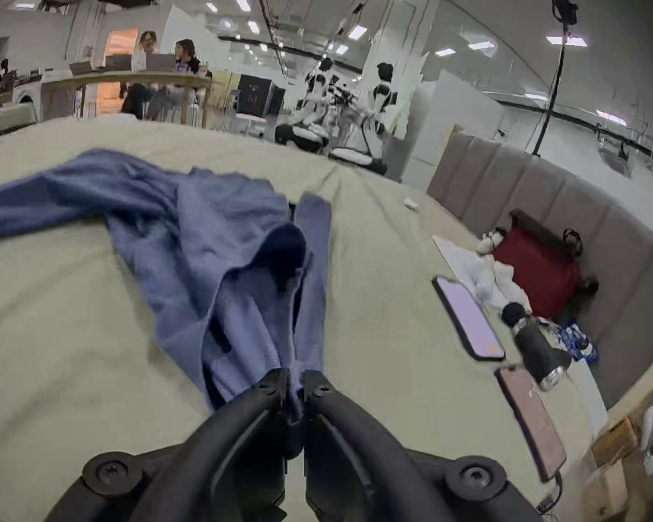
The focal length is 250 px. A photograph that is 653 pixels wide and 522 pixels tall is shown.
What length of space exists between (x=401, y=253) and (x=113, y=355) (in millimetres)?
412

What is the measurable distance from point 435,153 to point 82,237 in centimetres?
332.5

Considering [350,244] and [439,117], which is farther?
[439,117]

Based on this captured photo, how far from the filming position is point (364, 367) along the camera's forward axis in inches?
7.89

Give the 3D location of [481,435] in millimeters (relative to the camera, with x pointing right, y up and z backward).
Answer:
(151, -161, -169)

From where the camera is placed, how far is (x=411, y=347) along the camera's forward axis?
242 mm

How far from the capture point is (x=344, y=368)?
0.193 metres

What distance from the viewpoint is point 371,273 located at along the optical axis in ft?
1.090

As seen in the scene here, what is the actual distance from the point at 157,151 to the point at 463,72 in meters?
9.070

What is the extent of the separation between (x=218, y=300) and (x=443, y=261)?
0.433m

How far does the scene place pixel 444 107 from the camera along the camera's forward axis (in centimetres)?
244.8

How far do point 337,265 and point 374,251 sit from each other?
0.324 ft

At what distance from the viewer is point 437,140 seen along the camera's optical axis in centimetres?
267.9

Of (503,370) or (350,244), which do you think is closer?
(503,370)

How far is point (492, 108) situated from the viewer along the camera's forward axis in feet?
7.714

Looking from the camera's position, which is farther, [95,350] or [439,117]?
[439,117]

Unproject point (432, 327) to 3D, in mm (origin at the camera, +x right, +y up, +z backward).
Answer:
(129, -79, -280)

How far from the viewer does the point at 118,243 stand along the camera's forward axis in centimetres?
19.4

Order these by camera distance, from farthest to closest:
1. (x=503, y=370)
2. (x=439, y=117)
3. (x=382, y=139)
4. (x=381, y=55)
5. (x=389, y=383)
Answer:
(x=381, y=55), (x=382, y=139), (x=439, y=117), (x=503, y=370), (x=389, y=383)

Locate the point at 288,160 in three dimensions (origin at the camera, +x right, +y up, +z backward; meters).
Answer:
(-0.113, 0.312, -0.727)

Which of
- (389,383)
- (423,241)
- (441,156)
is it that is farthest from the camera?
(441,156)

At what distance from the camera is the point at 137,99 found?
5.549 feet

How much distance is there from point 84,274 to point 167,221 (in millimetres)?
107
